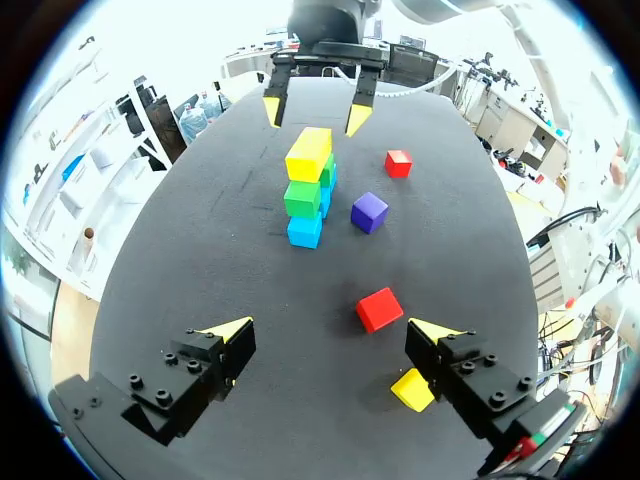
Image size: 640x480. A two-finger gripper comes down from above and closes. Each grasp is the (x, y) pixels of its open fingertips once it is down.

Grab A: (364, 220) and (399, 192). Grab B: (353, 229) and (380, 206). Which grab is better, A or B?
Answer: B

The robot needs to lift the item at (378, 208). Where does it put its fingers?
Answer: [[350, 206], [388, 226]]

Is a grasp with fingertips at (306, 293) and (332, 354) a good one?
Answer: No

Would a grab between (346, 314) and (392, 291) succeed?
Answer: Yes

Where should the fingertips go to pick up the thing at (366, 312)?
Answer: [[351, 325], [399, 300]]

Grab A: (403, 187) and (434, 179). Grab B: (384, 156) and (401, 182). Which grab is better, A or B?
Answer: B

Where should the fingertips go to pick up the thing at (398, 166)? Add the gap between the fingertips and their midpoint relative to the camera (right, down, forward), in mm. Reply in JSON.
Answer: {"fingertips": [[375, 156], [419, 181]], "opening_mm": 82, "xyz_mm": [104, -118, 298]}

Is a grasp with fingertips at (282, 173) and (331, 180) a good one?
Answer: Yes

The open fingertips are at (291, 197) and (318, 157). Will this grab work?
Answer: No

